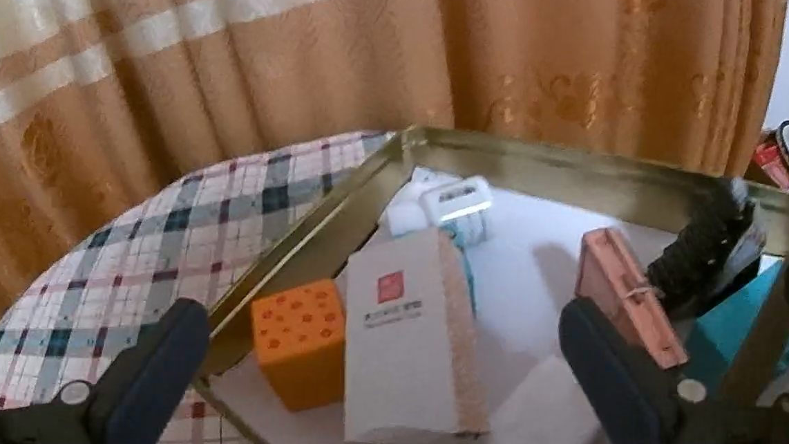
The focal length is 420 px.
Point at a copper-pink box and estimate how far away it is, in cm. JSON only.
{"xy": [631, 290], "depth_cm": 13.6}
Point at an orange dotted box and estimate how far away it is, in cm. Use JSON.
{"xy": [302, 335], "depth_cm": 15.5}
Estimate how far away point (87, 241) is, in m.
0.298
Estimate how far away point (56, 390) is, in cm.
18.2
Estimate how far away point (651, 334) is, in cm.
11.8
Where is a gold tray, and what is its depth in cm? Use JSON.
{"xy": [534, 151], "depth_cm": 22.8}
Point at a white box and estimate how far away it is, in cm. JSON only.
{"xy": [403, 345], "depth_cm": 13.4}
